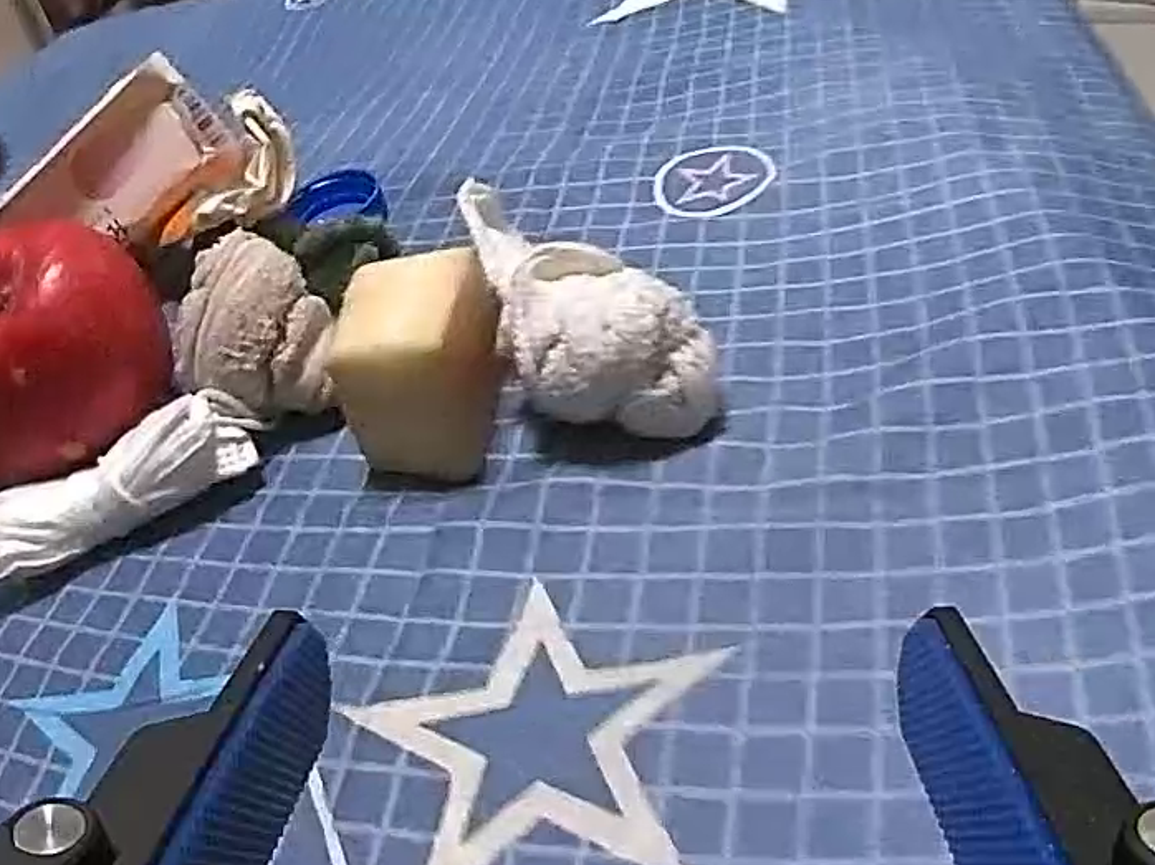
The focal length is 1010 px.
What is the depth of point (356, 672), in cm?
19.6
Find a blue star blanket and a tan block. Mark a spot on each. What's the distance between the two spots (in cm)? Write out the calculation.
Blue star blanket: pixel (948, 293), depth ≈ 25.6 cm
Tan block: pixel (419, 359), depth ≈ 21.4 cm
Gap across the image ≈ 13.1 cm
Depth gap = 25.6 - 21.4 = 4.2 cm
Straight-line distance = √(gap across the image² + depth gap²) = √(13.1² + 4.2²) = 13.8 cm
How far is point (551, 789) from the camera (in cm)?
16.9
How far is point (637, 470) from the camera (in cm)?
22.8
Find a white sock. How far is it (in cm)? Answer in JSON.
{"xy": [105, 500], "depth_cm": 23.4}
